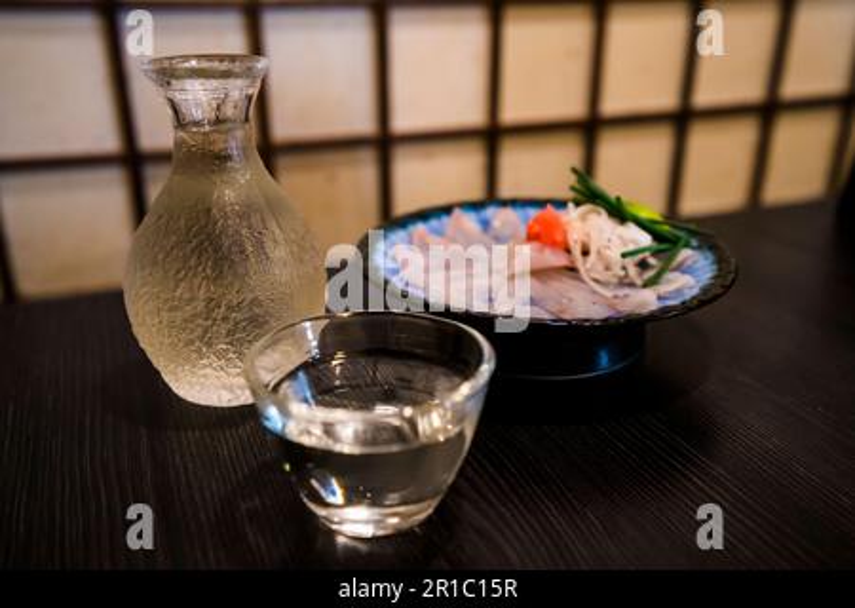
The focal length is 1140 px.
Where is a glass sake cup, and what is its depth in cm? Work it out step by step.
Location: (371, 413)
Endpoints: (259, 411), (479, 413)
Apparent span = √((479 − 259)² + (413 − 411)²) = 220 px
Actual span ≈ 8.0 cm
Distance from the camera = focal length × actual span / apparent span = 1140 × 8.0 / 220 = 41.5 cm
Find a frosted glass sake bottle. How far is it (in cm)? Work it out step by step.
Location: (215, 238)
Endpoints: (215, 56), (219, 405)
Apparent span = √((219 − 215)² + (405 − 56)²) = 349 px
Actual span ≈ 14.4 cm
Distance from the camera = focal length × actual span / apparent span = 1140 × 14.4 / 349 = 47.0 cm
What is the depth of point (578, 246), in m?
0.53
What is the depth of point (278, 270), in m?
0.47
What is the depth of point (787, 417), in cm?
48.1
